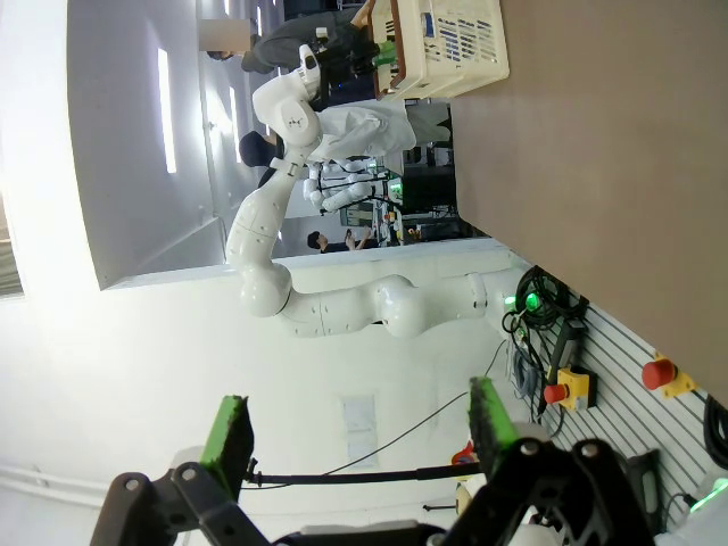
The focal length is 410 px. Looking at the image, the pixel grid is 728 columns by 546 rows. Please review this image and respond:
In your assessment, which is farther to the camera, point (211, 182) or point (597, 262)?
point (211, 182)

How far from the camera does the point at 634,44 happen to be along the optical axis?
12.77 inches

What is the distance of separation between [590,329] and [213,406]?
2.01 meters

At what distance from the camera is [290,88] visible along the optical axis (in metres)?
0.83

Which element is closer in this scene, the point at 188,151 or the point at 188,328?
the point at 188,328

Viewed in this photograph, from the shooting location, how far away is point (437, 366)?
2123 millimetres

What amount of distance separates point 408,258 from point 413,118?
707 millimetres

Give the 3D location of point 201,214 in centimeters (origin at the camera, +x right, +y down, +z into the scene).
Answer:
(-155.1, -63.7, 366.7)

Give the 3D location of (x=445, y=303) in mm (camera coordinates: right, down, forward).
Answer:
(195, 53, 970)

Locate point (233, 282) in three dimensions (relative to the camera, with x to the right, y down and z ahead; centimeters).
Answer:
(-64.0, 0.8, 193.5)

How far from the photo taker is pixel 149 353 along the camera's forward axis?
6.656 ft

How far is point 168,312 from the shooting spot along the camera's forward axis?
1966 mm

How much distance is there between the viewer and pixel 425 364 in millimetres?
2117

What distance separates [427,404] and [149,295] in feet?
5.29

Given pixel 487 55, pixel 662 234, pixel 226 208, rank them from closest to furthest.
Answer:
pixel 662 234, pixel 487 55, pixel 226 208

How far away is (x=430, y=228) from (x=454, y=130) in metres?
2.77

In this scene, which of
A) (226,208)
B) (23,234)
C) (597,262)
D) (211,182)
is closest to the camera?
(597,262)

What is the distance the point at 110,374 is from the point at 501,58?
245.0 cm

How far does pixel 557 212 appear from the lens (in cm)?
58.2

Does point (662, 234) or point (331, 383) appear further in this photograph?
point (331, 383)

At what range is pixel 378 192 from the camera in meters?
3.11

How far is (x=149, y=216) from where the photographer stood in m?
2.61

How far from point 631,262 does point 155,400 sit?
2.41 meters
